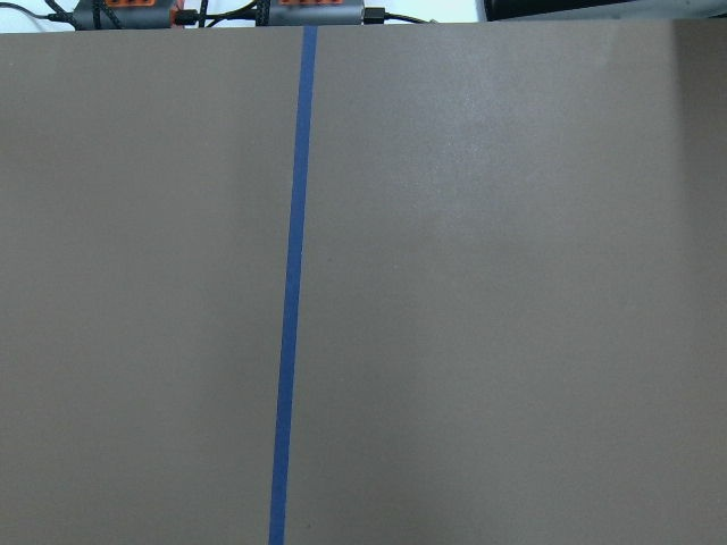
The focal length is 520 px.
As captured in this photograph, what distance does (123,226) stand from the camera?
376mm

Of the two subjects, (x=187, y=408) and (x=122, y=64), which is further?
(x=122, y=64)

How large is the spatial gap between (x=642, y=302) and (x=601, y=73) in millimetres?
160

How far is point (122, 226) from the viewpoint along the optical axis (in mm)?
376

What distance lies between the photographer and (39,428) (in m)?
0.360

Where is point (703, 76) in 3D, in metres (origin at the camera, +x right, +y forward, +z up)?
(0.232, 0.355, 0.132)

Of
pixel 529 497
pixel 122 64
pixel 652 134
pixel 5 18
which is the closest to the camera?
pixel 529 497

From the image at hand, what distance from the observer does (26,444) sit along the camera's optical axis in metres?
0.359

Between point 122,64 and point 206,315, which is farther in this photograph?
point 122,64

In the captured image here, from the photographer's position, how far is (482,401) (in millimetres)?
338

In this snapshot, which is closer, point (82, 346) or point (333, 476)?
point (333, 476)

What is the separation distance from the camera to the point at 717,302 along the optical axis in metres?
0.334

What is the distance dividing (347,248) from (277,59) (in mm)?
150

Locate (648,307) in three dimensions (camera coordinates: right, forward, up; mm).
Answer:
(183, 338, -24)

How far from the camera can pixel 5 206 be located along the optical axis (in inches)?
15.17

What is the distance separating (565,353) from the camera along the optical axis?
33.8 centimetres

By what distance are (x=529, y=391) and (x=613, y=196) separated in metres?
0.141

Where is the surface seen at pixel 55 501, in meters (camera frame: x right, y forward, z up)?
(-0.208, 0.352, -0.156)

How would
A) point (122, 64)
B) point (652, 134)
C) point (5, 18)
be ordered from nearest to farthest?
point (652, 134) → point (122, 64) → point (5, 18)

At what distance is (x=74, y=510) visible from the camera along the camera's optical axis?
0.350 metres

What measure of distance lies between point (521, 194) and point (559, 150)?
1.58 inches

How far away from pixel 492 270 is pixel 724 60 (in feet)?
0.707

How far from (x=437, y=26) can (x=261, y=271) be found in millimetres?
216
